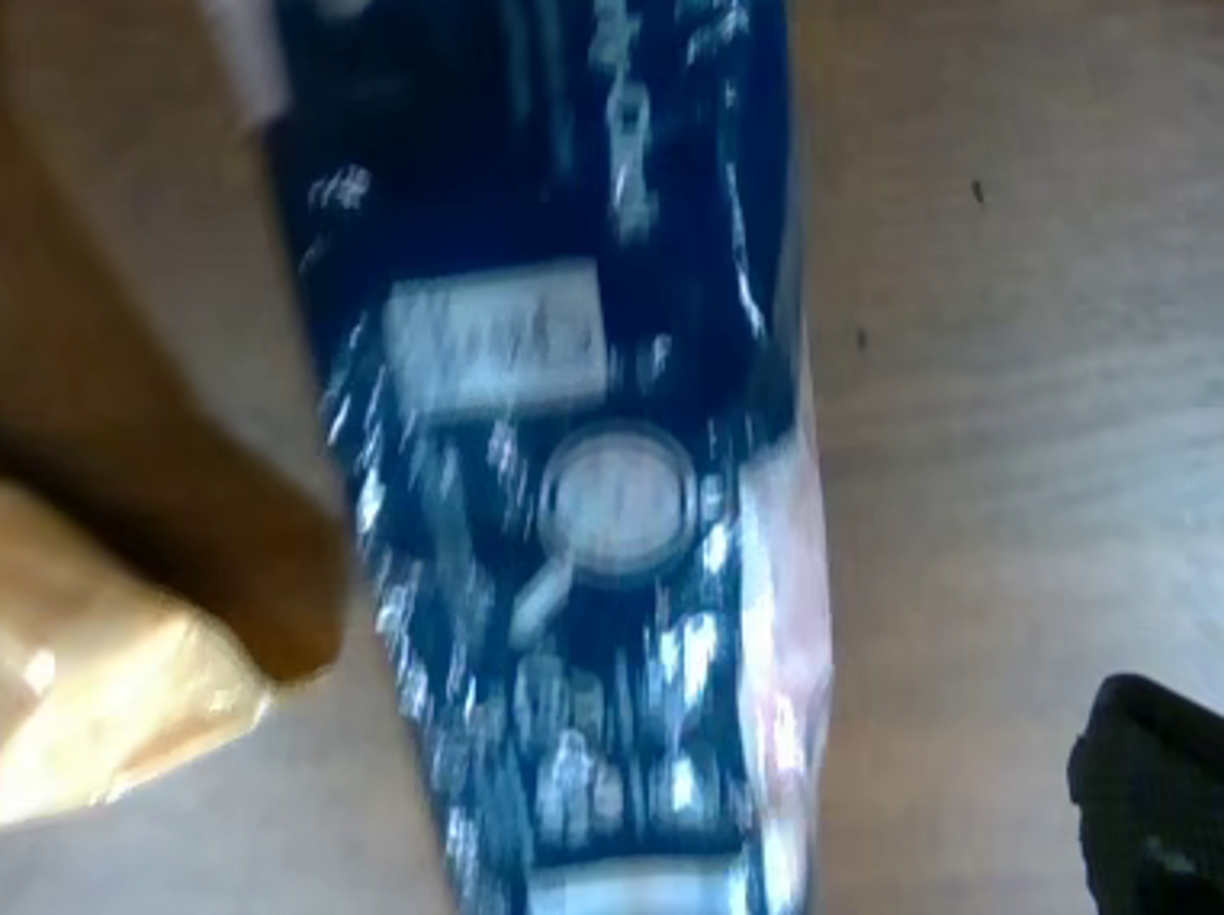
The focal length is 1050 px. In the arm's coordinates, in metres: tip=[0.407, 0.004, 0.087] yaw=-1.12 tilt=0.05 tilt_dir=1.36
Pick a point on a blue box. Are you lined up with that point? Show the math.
Blue box: pixel (570, 370)
Where the gripper would land: (574, 565)
Offset right in the picture ~ 0.000 m
Offset up in the picture ~ 0.025 m
Picture right, in the arm's axes = (cos(yaw), sin(yaw)) = (cos(-1.12), sin(-1.12)) = (0.436, -0.900)
Picture up, in the arm's axes = (-sin(yaw), cos(yaw)) = (0.900, 0.436)
Move = offset right * picture right + offset up * picture up = 0.000 * (0.436, -0.900) + 0.025 * (0.900, 0.436) = (0.023, 0.011) m
Goal = tip + move = (0.407, 0.004) + (0.023, 0.011) = (0.430, 0.015) m
Distance to move = sqrt(0.023**2 + 0.011**2) = 0.025 m
Lined up (within 0.02 m)? 0.025 >= 0.02, so no
